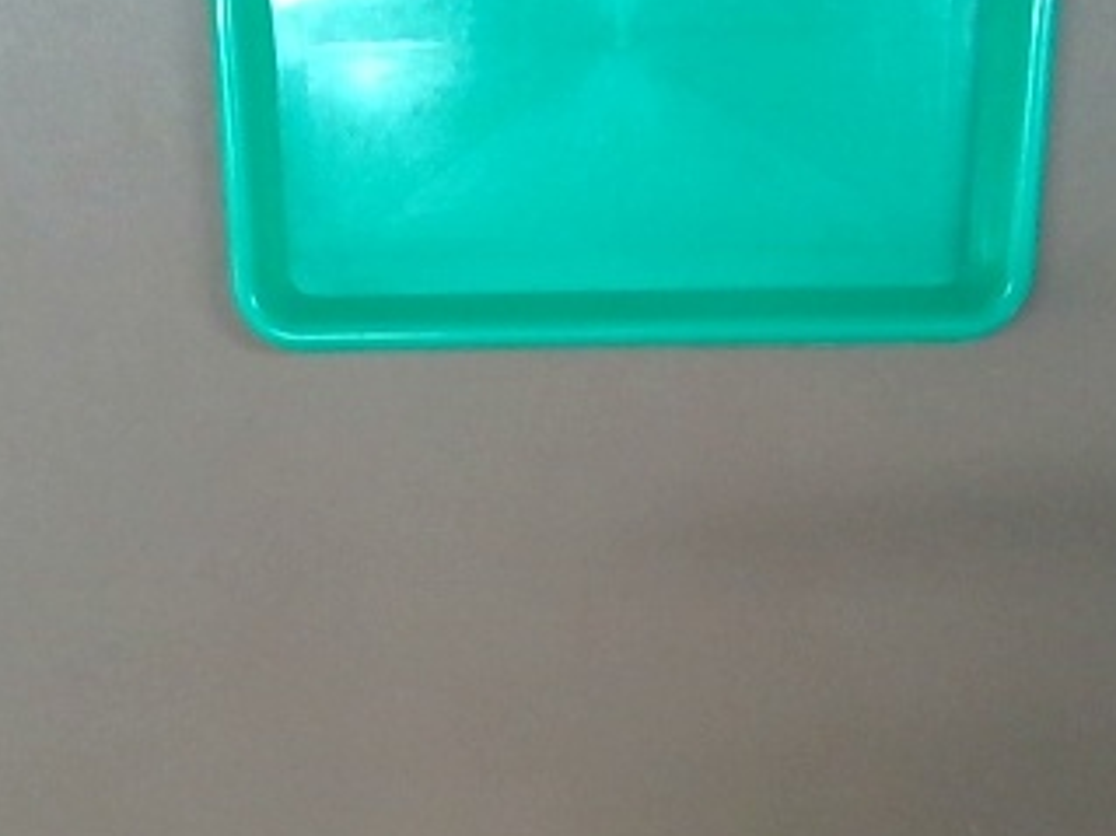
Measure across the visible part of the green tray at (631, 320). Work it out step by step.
True size: about 34.0 cm
Opposite edges: (211, 19), (1058, 7)
Apparent size = sqrt((1058 - 211)^2 + (19 - 7)^2) = 847 px
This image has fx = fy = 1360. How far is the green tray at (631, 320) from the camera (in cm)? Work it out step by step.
Depth = focal length * true size / apparent size = 1360 * 34.0 / 847 = 54.6 cm
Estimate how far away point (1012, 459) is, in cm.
61.0
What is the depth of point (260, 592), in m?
0.647
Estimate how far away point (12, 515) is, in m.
0.642
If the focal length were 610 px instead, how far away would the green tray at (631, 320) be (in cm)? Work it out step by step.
Depth = focal length * true size / apparent size = 610 * 34.0 / 847 = 24.5 cm
